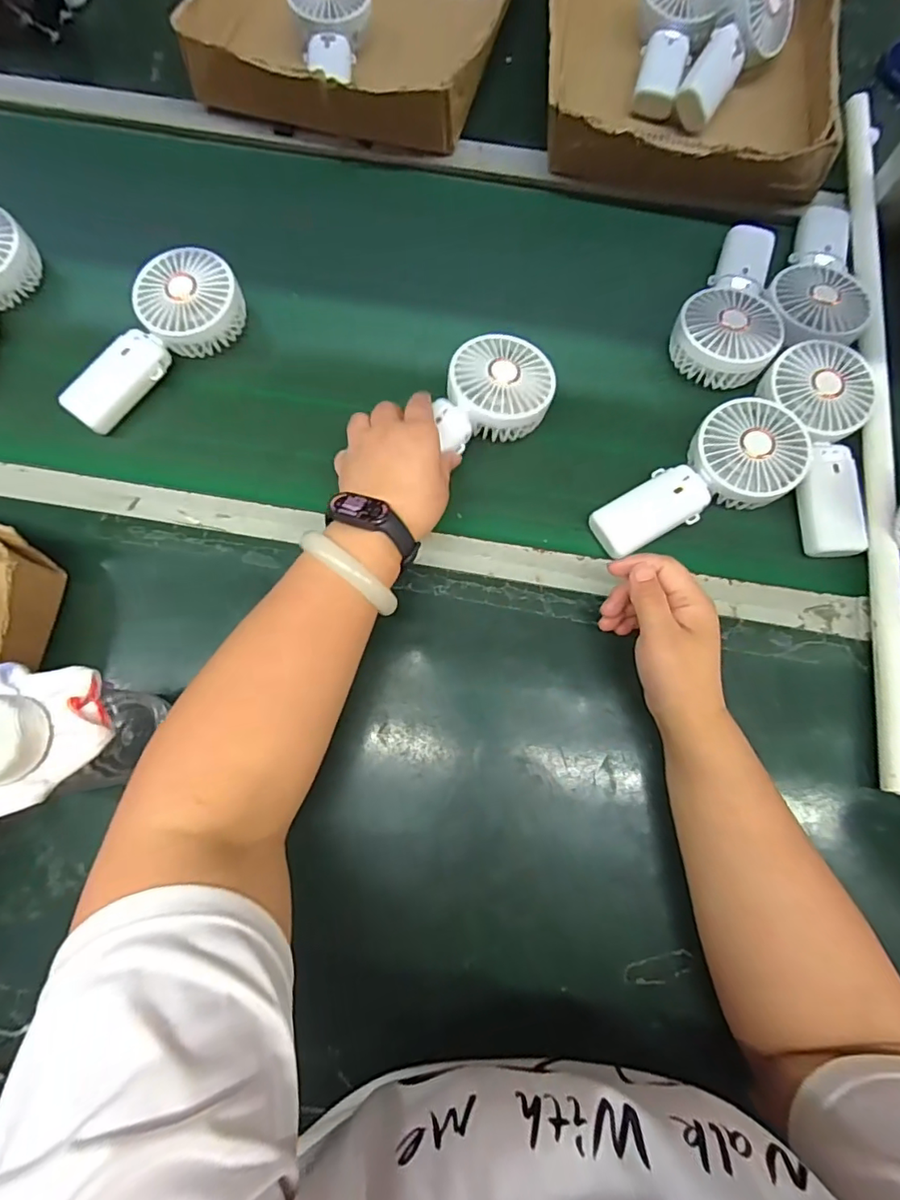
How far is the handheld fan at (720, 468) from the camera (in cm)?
44.3
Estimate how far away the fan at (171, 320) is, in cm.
47.1
